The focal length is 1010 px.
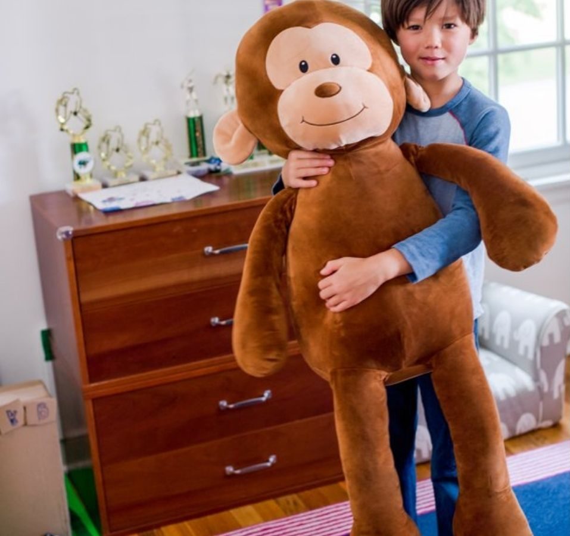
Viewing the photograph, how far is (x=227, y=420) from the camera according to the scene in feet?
7.98

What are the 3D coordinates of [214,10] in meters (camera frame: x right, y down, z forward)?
(-0.19, -0.68, 2.69)

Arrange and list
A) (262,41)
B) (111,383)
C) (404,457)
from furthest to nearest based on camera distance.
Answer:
(111,383) > (404,457) > (262,41)

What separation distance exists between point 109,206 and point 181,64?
53 centimetres

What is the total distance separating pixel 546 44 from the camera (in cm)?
314

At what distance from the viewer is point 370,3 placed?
283 centimetres

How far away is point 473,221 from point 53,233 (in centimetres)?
113

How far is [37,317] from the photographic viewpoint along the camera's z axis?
2682mm

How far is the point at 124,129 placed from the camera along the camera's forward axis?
2676mm

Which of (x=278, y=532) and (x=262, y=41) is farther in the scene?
(x=278, y=532)

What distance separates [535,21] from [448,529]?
185 cm

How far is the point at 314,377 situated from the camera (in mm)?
2492

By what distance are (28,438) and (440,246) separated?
3.89 feet

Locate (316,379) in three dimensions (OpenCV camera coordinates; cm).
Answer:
(8, 28, 250)

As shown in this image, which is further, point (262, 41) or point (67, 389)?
point (67, 389)

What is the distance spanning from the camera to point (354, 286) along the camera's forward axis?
1.49m

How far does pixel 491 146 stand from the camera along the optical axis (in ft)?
5.16

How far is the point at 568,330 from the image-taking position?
8.86 feet

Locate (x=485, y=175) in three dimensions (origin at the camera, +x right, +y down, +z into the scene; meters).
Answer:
(0.30, -0.14, 1.50)

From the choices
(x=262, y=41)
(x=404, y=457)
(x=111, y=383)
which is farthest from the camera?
(x=111, y=383)

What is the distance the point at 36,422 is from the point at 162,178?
72 centimetres

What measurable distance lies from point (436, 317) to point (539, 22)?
1895 mm

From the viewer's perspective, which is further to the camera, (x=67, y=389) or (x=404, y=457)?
(x=67, y=389)
